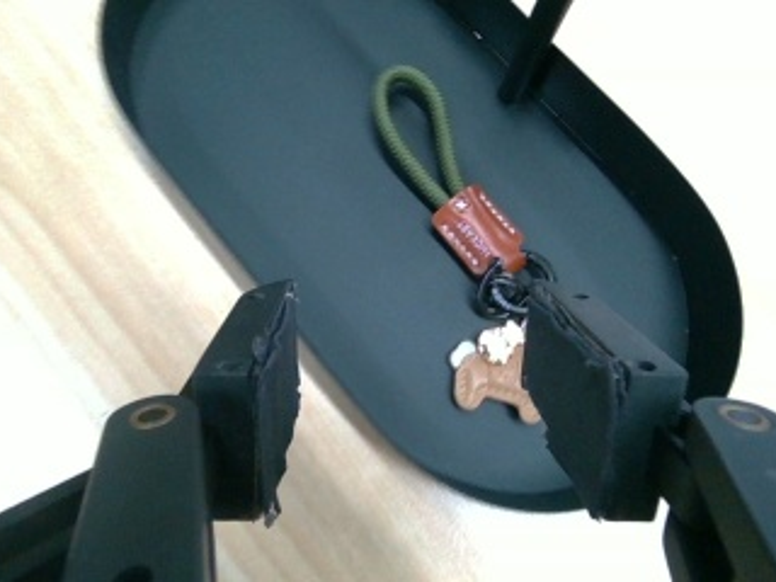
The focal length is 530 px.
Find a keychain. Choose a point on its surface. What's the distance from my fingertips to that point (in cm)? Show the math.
Where the fingertips would meet: pixel (409, 321), depth ≈ 11.2 cm
Keychain: pixel (461, 229), depth ≈ 21.6 cm
Ahead = object depth - fingertip depth = 21.6 - 11.2 = 10.4 cm
Right of the fingertips ≈ 3.0 cm
Down from the fingertips ≈ -3.2 cm
Total distance = √(ahead² + right² + down²) = √(10.4² + 3.0² + (-3.2)²) = 11.3 cm
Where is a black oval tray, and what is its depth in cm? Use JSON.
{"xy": [219, 156], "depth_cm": 23.1}
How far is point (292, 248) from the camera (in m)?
0.223
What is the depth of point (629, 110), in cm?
24.1
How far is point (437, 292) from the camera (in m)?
0.220
